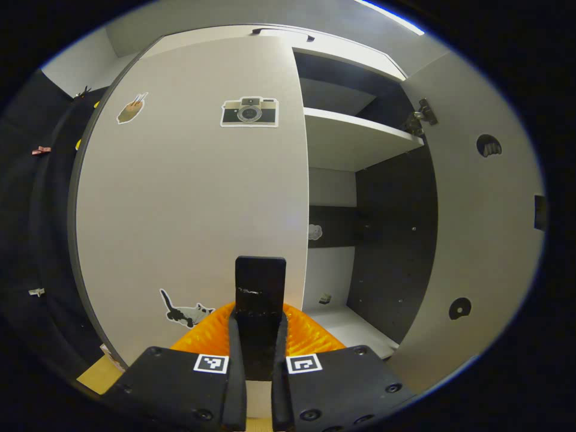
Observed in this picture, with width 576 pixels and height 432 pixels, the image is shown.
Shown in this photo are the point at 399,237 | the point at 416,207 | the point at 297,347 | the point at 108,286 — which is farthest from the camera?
the point at 399,237

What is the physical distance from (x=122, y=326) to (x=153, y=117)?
275 millimetres

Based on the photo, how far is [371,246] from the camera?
1.494 feet

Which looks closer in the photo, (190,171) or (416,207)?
(190,171)

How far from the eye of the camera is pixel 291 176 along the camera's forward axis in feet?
0.538

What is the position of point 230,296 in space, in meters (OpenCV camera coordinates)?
(-0.049, 0.083, 0.152)

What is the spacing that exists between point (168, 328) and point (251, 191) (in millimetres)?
182

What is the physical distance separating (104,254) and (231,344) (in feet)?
0.554

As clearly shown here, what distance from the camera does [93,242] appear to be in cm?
12.1

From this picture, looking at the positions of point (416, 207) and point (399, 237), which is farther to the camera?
point (399, 237)

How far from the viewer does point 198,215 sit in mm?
148

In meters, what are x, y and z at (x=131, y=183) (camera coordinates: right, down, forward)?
(-0.145, -0.037, 0.135)

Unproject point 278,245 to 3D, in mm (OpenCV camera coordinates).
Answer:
(-7, 28, 160)

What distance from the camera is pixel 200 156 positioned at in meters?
0.149

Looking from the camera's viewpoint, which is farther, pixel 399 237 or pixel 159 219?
pixel 399 237

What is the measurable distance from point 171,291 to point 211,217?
0.090 metres

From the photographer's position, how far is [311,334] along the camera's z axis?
0.091m

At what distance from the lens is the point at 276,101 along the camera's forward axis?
16.6 centimetres

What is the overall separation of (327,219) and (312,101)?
1.147 feet

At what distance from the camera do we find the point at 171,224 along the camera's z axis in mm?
143

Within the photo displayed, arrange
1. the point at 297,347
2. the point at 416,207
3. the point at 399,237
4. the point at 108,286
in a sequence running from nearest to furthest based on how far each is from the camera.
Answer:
the point at 297,347 → the point at 108,286 → the point at 416,207 → the point at 399,237

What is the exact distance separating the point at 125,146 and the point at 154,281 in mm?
161

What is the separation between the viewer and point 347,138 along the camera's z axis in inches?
11.43
